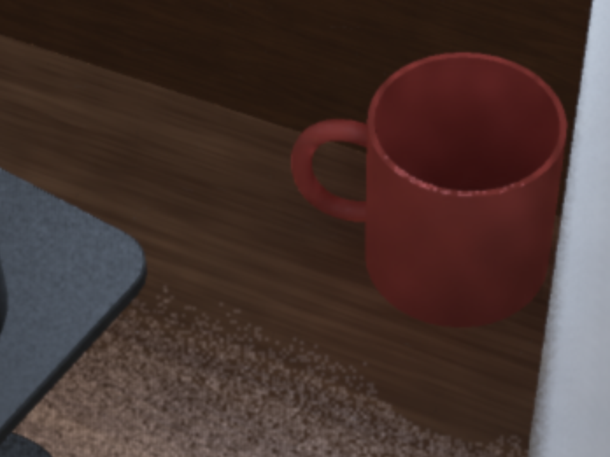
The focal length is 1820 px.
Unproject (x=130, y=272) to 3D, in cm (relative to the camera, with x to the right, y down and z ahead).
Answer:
(-6.6, 1.7, 69.4)

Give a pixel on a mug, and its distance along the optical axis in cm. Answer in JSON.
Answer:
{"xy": [454, 147], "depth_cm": 89.0}

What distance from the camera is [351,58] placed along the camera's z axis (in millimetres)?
1209

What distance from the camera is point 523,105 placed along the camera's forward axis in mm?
851

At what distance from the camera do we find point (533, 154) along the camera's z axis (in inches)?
34.04

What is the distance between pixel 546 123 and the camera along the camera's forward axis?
840 mm

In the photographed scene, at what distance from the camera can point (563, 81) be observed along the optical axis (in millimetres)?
1140

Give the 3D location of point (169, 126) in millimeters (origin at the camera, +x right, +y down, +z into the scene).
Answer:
(-70, -53, 946)

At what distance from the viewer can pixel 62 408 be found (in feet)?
2.728

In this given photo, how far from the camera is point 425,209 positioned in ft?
2.628

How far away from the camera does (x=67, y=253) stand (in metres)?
0.701
